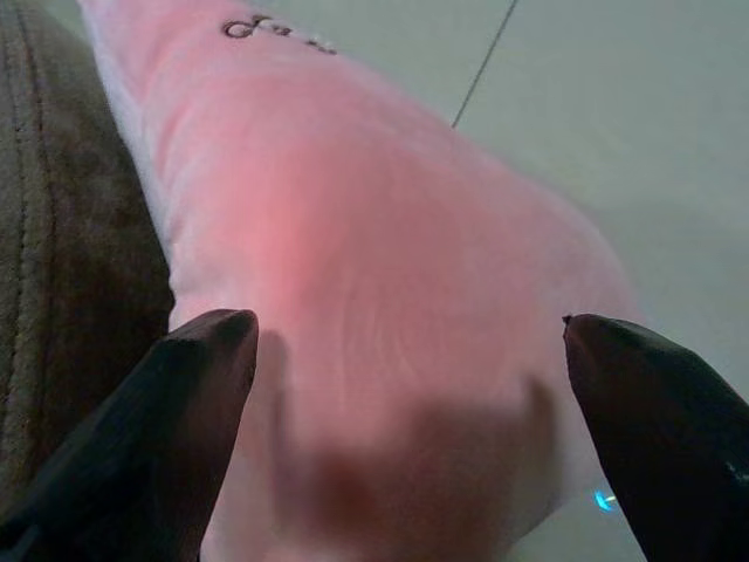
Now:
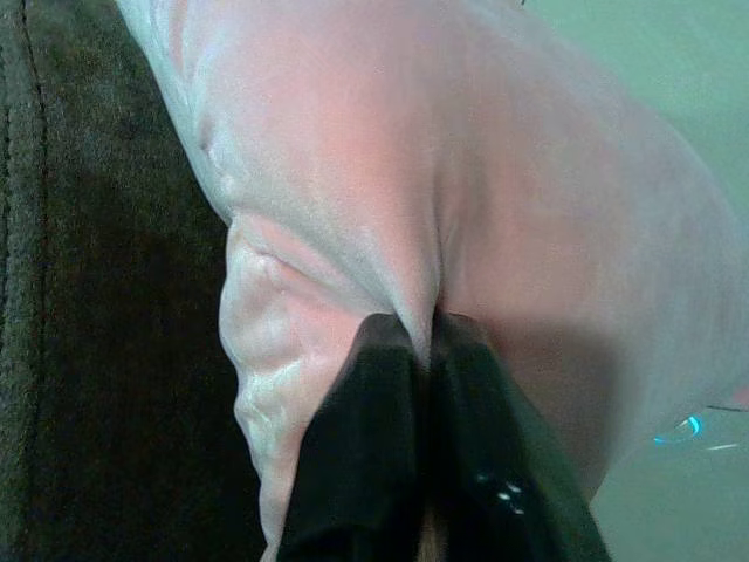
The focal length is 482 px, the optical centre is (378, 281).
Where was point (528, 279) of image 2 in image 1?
[465, 364]
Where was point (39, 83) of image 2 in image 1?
[51, 182]
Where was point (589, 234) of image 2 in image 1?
[513, 328]
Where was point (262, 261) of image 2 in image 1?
moved
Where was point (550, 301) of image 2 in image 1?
[483, 382]
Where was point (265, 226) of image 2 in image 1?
moved
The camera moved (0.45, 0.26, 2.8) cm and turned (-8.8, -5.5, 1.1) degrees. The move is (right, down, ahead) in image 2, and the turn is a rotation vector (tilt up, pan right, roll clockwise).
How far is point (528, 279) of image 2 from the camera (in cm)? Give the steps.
In image 1: (465, 364)
Lens distortion: small
Corrected for the turn = (465, 364) rotated by (8.8, 5.5, -1.1) degrees = (513, 288)
Disparity in x = 513 - 528 = -15 px
Pixels from centre = 513 - 378 = 135 px
Depth = (focal length * move right - pixels from centre * move ahead) / disparity = (482 * 0.45 - 135 * 2.8) / (-15) = (216.9 - 378) / (-15) = -161.1 / (-15) = 10.7 cm
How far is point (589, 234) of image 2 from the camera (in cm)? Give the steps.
In image 1: (513, 328)
Lens distortion: small
Corrected for the turn = (513, 328) rotated by (8.8, 5.5, -1.1) degrees = (564, 251)
Disparity in x = 564 - 589 = -25 px
Pixels from centre = 564 - 378 = 186 px
Depth = (focal length * move right - pixels from centre * move ahead) / disparity = (482 * 0.45 - 186 * 2.8) / (-25) = (216.9 - 520.8) / (-25) = -303.9 / (-25) = 12.2 cm
